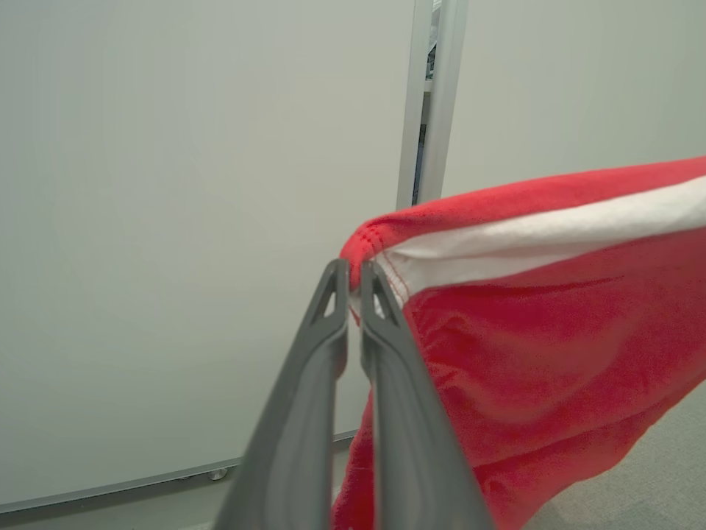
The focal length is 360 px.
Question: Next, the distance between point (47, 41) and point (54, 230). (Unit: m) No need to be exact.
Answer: 0.23

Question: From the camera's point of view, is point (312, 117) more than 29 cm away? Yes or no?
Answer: Yes.

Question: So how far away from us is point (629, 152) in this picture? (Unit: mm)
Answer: 673

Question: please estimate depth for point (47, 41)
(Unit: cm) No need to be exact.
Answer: 38

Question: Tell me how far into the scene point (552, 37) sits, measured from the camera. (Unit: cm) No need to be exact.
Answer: 54

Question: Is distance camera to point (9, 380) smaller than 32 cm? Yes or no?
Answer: No.

